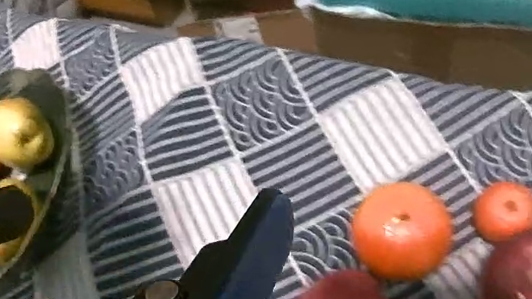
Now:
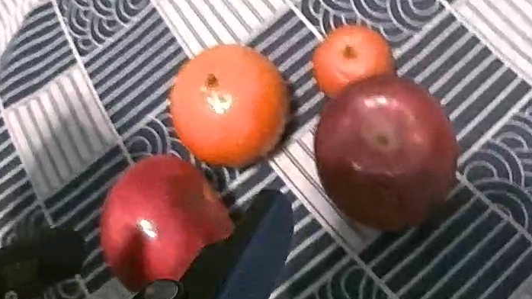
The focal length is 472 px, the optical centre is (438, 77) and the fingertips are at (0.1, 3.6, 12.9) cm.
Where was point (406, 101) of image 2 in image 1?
out of view
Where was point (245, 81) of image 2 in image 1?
[428, 220]
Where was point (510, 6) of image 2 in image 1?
out of view
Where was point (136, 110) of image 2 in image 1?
[298, 213]
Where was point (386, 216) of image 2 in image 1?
out of view
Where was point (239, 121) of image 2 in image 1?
[419, 251]
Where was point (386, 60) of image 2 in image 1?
out of view
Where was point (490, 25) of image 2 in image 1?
out of view
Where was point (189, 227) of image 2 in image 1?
out of view
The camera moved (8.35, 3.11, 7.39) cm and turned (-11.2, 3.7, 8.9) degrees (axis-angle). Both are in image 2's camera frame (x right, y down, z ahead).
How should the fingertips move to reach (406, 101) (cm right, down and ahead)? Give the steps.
Same point in image 1: out of view, so can't triangulate
Depth by eye ≈ 21.5 cm
Right of the camera = (x − centre x) × depth / focal length = (406 − 438) × 21.5 / 472 = -1.5 cm
Down from the camera = (y − centre y) × depth / focal length = (101 − 77) × 21.5 / 472 = 1.1 cm
Offset = (right, down, depth) − fingertips = (-1.5, 1.1, 21.5) − (0.1, 3.6, 12.9) = (-1.6, -2.5, 8.6) cm
Is that point where the fingertips would close? no
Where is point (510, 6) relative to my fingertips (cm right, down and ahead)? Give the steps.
Same point in image 1: out of view, so can't triangulate
Depth by eye ≈ 30.3 cm
Right of the camera ≈ 4.7 cm
Down from the camera ≈ -4.7 cm
Offset = (right, down, depth) − fingertips = (4.7, -4.7, 30.3) − (0.1, 3.6, 12.9) = (4.6, -8.3, 17.4) cm
Is that point where the fingertips would close? no
